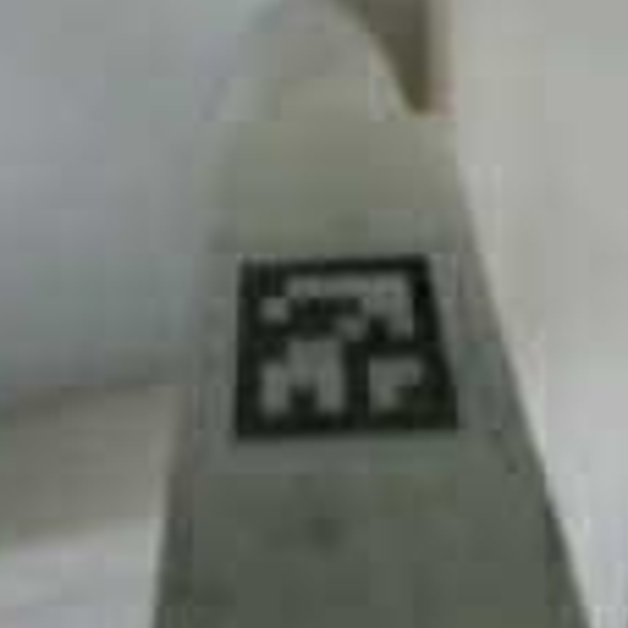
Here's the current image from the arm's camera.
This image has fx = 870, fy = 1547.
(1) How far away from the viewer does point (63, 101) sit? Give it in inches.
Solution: around 5.6 inches
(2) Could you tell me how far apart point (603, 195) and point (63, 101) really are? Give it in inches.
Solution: around 3.4 inches
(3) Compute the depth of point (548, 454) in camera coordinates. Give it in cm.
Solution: around 13.5 centimeters
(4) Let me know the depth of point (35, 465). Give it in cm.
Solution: around 14.6 centimeters
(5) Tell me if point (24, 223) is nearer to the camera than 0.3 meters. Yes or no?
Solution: yes
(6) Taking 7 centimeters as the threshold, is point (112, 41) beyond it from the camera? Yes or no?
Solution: yes
